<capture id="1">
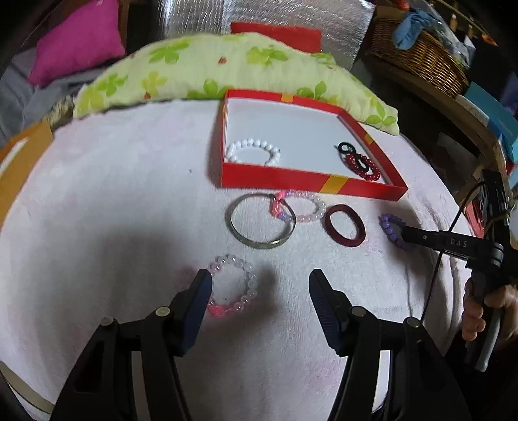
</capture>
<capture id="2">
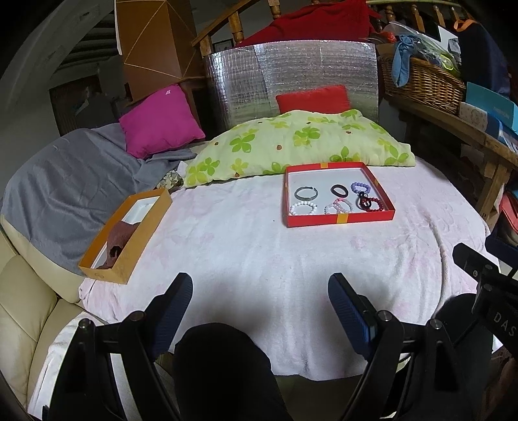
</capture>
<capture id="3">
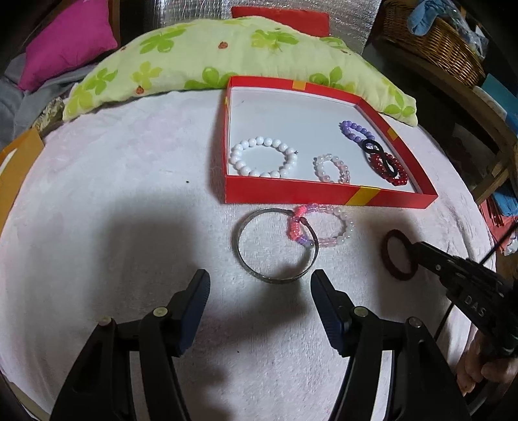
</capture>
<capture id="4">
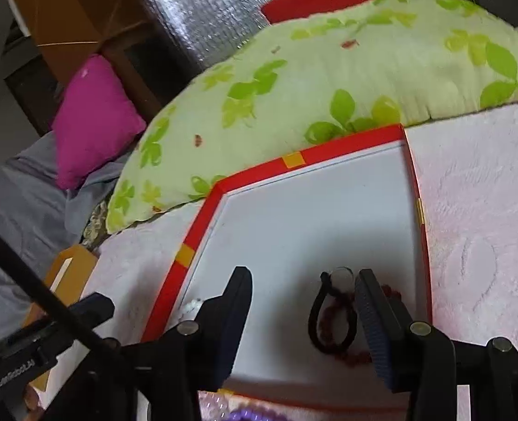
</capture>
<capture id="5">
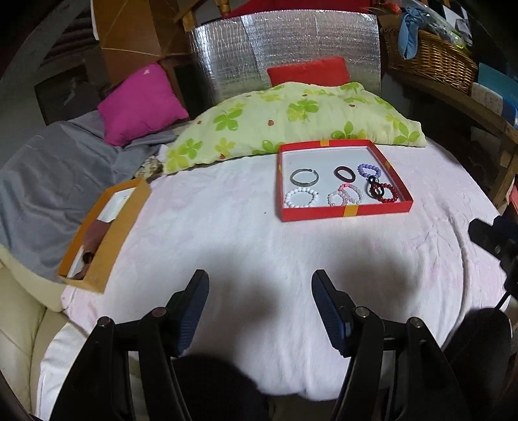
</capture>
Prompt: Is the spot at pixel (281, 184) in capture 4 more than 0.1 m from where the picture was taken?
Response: Yes

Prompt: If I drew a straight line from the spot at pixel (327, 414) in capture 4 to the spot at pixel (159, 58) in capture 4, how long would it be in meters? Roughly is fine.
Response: 1.14 m

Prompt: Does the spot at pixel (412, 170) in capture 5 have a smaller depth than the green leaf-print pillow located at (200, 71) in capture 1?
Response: No

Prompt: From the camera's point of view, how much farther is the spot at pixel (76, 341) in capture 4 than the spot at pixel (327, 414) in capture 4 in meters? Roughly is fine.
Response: 0.26 m

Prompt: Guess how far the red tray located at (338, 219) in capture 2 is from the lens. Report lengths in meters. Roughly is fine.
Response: 0.43 m

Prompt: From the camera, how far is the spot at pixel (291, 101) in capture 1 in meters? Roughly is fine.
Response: 0.37 m

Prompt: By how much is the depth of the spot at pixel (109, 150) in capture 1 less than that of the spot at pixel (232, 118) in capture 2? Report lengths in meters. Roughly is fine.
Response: 0.94 m

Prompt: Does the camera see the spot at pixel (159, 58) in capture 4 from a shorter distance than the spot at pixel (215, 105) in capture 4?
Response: No

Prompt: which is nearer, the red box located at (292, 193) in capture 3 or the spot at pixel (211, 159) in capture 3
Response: The red box located at (292, 193) in capture 3

